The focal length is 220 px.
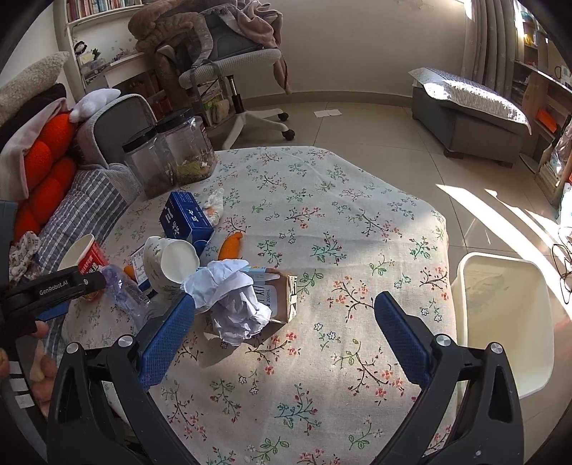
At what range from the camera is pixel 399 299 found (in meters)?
0.22

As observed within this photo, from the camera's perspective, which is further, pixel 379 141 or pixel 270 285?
pixel 379 141

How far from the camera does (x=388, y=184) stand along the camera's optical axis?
394 mm

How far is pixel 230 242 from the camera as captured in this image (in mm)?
301

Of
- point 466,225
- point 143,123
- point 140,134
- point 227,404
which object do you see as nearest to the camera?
point 227,404

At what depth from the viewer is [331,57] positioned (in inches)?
47.75

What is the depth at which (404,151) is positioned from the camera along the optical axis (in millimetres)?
893

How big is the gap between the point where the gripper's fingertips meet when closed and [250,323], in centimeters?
9.0

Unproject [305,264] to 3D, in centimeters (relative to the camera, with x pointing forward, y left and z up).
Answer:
(27.7, -2.4, -3.9)

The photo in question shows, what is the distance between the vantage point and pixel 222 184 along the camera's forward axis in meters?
0.43

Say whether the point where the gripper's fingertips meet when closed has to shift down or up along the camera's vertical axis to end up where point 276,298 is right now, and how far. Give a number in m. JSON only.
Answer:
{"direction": "down", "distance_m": 0.029}

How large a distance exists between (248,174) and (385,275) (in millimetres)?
330

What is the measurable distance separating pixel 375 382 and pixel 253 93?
2.00m

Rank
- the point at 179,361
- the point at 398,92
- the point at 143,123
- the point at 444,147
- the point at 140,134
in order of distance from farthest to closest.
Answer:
the point at 398,92 → the point at 444,147 → the point at 143,123 → the point at 140,134 → the point at 179,361

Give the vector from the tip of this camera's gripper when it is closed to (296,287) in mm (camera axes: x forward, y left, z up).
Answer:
(129, -11, -27)

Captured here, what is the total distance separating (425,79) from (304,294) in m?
1.21

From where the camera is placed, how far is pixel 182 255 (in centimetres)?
23.9

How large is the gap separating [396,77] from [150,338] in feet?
6.08

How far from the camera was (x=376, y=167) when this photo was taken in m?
0.83

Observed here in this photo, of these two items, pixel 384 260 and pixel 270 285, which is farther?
pixel 384 260

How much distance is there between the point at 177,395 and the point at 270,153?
19.11 inches

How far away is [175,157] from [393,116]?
1.36 meters

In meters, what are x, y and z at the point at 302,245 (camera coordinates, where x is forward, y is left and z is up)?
(0.299, -0.022, -0.015)

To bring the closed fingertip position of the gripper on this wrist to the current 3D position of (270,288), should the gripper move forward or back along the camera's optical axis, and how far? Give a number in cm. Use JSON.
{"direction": "forward", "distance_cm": 9.2}

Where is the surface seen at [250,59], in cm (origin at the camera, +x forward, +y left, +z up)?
(71.5, 15.1, 74.2)

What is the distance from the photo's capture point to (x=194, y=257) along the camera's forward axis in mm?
254

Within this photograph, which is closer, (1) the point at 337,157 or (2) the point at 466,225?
(1) the point at 337,157
